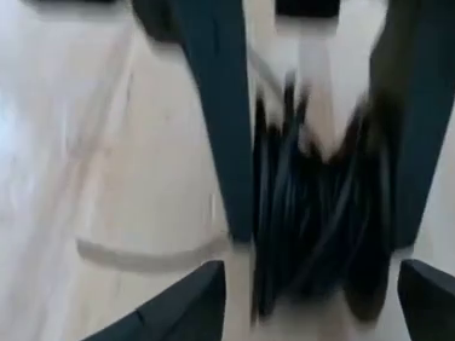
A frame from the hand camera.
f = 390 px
how about the small black coil at x=322, y=200, up or down from the gripper axis in the gripper cam? Answer in JSON.
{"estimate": "up"}
What's the depth of the small black coil at x=322, y=200 in this frame (cm)? Answer in JSON.
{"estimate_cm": 11.6}
What lateral offset do the fingertips have to make up to be aligned with the small black coil at x=322, y=200 (cm)? Answer in JSON. Count right as positive.
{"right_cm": 0.3}
